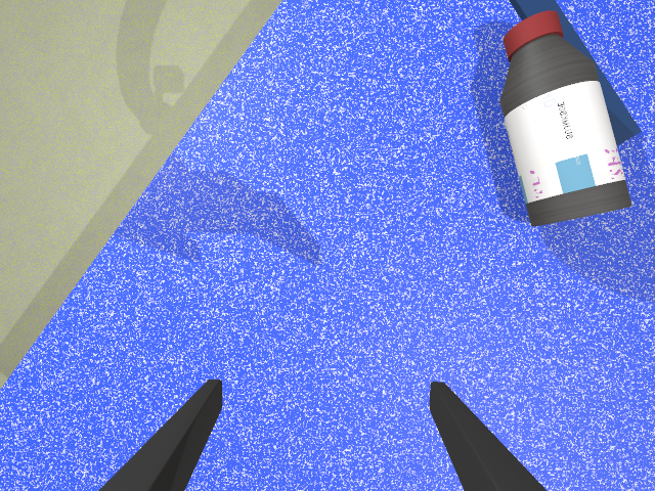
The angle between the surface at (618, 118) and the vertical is 90°.
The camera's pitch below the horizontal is 87°.
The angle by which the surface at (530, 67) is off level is 51°.
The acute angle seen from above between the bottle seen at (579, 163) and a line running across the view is 77°.
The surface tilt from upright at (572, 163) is 64°.
